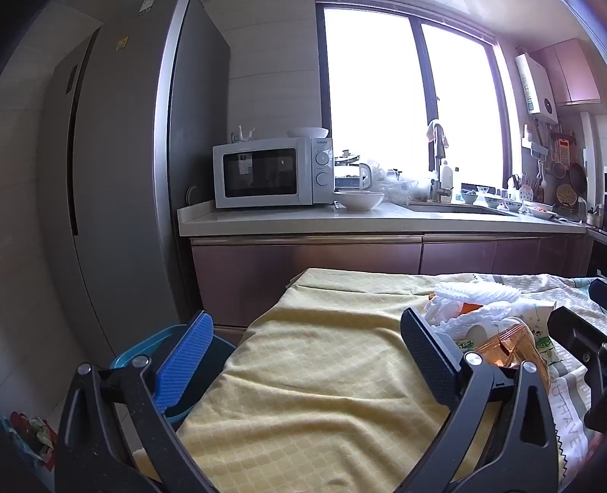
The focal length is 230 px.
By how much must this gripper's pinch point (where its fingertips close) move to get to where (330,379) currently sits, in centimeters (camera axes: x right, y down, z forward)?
(2.6, 10.4, 8.3)

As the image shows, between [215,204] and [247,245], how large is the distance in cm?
35.1

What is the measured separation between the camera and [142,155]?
0.508 m

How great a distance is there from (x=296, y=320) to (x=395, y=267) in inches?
18.04

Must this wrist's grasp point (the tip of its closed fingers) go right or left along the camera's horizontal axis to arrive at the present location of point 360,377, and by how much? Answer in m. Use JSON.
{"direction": "right", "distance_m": 0.058}

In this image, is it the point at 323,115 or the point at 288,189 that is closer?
the point at 288,189

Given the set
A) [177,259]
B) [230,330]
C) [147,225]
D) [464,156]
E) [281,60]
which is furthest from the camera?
[464,156]

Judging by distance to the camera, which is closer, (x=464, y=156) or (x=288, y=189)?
(x=288, y=189)

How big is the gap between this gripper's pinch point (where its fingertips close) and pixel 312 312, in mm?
205

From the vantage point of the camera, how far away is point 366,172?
1072mm

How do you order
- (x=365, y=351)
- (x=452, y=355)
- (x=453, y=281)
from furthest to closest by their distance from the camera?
(x=453, y=281) → (x=365, y=351) → (x=452, y=355)

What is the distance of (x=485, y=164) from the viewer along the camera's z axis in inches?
48.13

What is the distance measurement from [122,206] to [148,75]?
0.419 meters

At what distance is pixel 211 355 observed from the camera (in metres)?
0.365

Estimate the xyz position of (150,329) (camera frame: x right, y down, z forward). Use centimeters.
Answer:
(-55.9, 30.4, 66.8)

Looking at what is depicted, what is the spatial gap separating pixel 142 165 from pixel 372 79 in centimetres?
130.1

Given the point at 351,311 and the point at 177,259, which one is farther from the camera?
the point at 177,259

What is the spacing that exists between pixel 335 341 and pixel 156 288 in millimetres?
611

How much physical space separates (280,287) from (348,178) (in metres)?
0.677

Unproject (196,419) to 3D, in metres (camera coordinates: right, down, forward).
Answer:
(-0.100, 0.160, 0.152)

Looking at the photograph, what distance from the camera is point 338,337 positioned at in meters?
0.283

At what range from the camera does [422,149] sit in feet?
3.979

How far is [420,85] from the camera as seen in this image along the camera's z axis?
1.089 m

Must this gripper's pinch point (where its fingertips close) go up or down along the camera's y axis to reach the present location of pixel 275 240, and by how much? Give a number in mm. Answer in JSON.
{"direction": "up", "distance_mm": 49}

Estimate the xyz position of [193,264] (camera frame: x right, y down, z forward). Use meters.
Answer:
(-0.388, 0.064, 0.739)

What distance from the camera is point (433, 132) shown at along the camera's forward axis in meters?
0.878

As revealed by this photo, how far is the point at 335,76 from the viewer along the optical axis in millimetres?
1114
